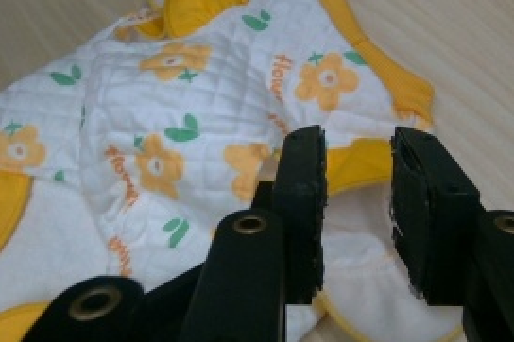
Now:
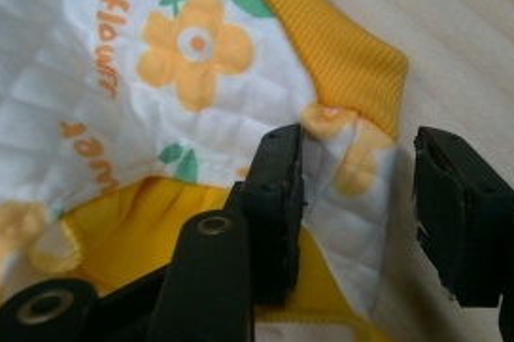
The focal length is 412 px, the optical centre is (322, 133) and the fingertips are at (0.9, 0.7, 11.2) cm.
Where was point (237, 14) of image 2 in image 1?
[349, 63]
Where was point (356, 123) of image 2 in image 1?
[414, 116]
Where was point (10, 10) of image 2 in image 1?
[232, 63]
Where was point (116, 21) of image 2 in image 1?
[284, 68]
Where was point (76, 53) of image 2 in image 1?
[259, 82]
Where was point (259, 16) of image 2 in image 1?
[360, 64]
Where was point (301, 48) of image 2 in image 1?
[383, 79]
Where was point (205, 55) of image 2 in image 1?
[333, 84]
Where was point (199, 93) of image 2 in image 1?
[329, 102]
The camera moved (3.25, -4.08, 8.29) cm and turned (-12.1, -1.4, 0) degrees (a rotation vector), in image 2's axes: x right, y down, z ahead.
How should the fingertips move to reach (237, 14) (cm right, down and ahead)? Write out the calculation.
Same point in image 1: (349, 63)
Lens distortion: small
With the camera's turn undone = (349, 63) rotated by (12.1, 1.4, 0) degrees = (361, -32)
Disparity in x = 361 - 237 = 124 px
Pixels from centre = 361 - 322 = 39 px
Depth = (focal length · move right - pixels from centre · move ahead) / disparity = (412 · 3.25 - 39 · 8.29) / 124 = (1339 - 323.31) / 124 = 1015.69 / 124 = 8.2 cm
Right of the camera = (x - centre x) · depth / focal length = (237 - 322) · 8.2 / 412 = -1.7 cm
Down from the camera = (y - centre y) · depth / focal length = (14 - 133) · 8.2 / 412 = -2.4 cm
From the fingertips = (right, down, depth) - fingertips = (-1.7, -2.4, 8.2) - (0.9, 0.7, 11.2) = (-2.6, -3.1, -3.0) cm
Between the fingers? no
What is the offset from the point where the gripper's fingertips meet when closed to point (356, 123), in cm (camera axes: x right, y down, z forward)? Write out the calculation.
Same point in image 1: (414, 116)
Lens distortion: small
With the camera's turn undone = (414, 116) rotated by (12.1, 1.4, 0) degrees = (428, 26)
Disparity in y = 26 - 123 = -97 px
Pixels from centre = 26 - 133 = -107 px
Depth = (focal length · move down - pixels from centre · move ahead) / disparity = (412 · (-4.08) - (-107) · 8.29) / (-97) = (-1680.96 - (-887.03)) / (-97) = -793.93 / (-97) = 8.2 cm
Right of the camera = (x - centre x) · depth / focal length = (356 - 322) · 8.2 / 412 = 0.7 cm
Down from the camera = (y - centre y) · depth / focal length = (123 - 133) · 8.2 / 412 = -0.2 cm
From the fingertips = (right, down, depth) - fingertips = (0.7, -0.2, 8.2) - (0.9, 0.7, 11.2) = (-0.2, -0.9, -3.0) cm
Between the fingers? maybe
